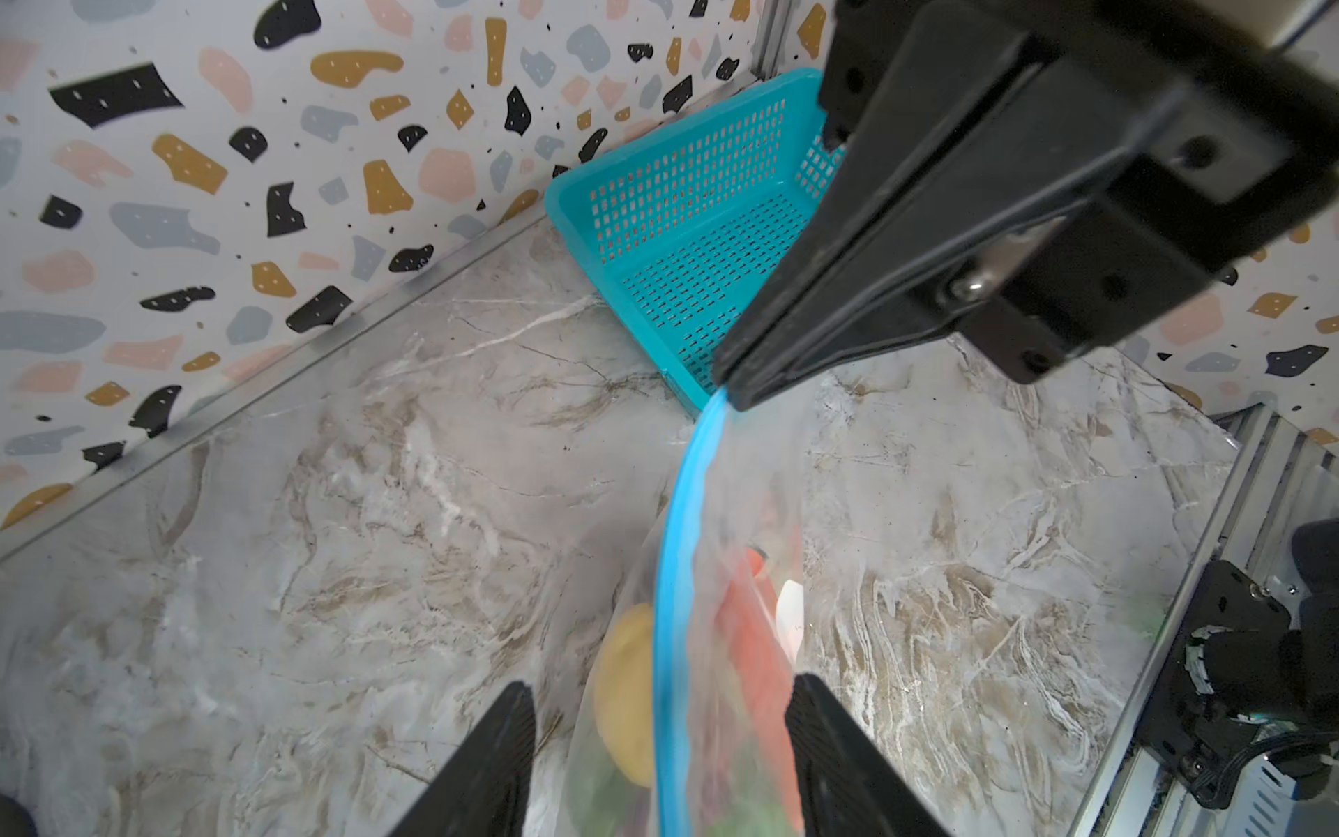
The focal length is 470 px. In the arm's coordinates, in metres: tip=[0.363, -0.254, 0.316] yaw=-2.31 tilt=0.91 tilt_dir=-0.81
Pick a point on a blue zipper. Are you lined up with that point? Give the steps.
Blue zipper: at (681, 522)
Going straight down, the gripper lands at: (654, 713)
Offset right in the image ≈ 0.006 m
Offset up in the image ≈ 0.035 m
Image right, in the arm's axes = (cos(yaw), sin(yaw)) = (cos(-2.31), sin(-2.31)) = (-0.674, -0.739)
Image up, in the arm's axes = (-sin(yaw), cos(yaw)) = (0.739, -0.674)
Move = offset right × image right + offset up × image up = 0.006 × (-0.674, -0.739) + 0.035 × (0.739, -0.674) = (0.022, -0.028) m
New position = tip + move = (0.363, -0.254) + (0.022, -0.028) = (0.385, -0.282) m
Distance to move = √(0.022² + (-0.028)²) = 0.036 m
Lined up (within 0.02 m)? 0.036 ≥ 0.02, so no
